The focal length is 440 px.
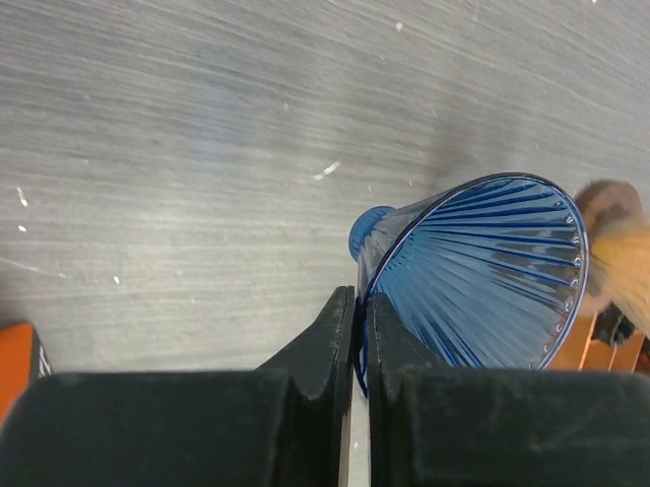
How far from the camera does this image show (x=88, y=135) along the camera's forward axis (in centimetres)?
25.2

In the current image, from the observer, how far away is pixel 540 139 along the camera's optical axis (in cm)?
44.5

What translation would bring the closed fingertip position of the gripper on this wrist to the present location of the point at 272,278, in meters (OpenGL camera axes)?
(-0.049, -0.007, -0.183)

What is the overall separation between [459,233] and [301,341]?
10.9 cm

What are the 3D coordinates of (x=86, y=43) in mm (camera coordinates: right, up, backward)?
(-125, 106, -241)

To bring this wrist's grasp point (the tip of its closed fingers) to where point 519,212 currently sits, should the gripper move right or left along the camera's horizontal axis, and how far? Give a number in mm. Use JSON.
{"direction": "right", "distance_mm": 60}

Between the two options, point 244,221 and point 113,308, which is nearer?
point 113,308

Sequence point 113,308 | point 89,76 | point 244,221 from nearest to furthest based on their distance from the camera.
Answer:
point 89,76 < point 113,308 < point 244,221

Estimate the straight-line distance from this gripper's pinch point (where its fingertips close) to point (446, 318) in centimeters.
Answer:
5.5

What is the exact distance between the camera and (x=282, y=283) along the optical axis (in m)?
0.34

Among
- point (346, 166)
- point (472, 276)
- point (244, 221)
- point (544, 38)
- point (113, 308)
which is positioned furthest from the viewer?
point (544, 38)

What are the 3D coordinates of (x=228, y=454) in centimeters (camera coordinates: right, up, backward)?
(-0.7, -1.5, -3.1)

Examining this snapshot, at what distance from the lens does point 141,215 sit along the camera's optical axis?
0.28 metres

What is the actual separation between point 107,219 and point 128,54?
0.308 feet

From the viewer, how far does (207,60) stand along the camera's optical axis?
0.891 ft

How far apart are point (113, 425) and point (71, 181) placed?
0.26 metres

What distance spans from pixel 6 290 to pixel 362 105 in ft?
0.83

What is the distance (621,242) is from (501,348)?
0.15 m

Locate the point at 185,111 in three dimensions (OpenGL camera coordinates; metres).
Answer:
(-0.084, 0.080, -0.273)

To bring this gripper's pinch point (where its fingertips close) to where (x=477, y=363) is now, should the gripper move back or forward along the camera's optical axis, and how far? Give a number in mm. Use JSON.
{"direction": "forward", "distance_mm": 19}

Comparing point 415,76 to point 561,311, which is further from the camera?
point 415,76

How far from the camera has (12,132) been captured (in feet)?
0.78

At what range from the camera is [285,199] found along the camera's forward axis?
0.32 m

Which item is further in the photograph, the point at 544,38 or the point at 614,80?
the point at 614,80

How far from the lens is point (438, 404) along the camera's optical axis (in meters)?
0.03

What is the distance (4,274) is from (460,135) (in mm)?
345

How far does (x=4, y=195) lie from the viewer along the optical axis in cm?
24.2
